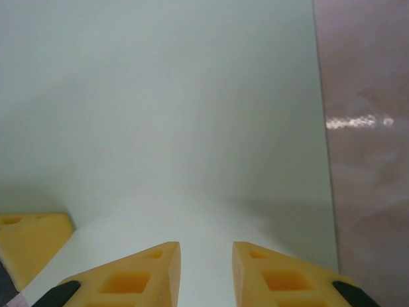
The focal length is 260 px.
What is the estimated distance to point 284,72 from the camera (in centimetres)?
9.1

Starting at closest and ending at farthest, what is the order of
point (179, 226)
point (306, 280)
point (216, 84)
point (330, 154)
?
1. point (306, 280)
2. point (330, 154)
3. point (216, 84)
4. point (179, 226)

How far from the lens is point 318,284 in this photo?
61 millimetres

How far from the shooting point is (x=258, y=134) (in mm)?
101

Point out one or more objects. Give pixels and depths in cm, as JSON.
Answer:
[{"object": "pale paper", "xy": [159, 113], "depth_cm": 13.3}]

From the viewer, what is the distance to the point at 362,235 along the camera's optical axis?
0.270 feet

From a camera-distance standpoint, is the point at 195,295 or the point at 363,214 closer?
the point at 363,214

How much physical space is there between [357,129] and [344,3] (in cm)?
3.8

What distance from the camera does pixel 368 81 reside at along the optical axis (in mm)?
76

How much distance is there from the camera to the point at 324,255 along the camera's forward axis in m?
0.09

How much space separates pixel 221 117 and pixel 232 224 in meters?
0.05

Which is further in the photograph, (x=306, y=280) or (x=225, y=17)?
(x=225, y=17)

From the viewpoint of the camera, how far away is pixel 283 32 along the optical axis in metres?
0.09

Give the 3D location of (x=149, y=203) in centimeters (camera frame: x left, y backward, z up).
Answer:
(3.1, -14.7, -2.8)

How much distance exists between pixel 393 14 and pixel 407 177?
0.149ft

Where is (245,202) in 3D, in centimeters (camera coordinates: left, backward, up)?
(-1.7, -10.8, -2.0)

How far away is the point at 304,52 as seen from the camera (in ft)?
0.28

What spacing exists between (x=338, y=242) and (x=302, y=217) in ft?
0.05
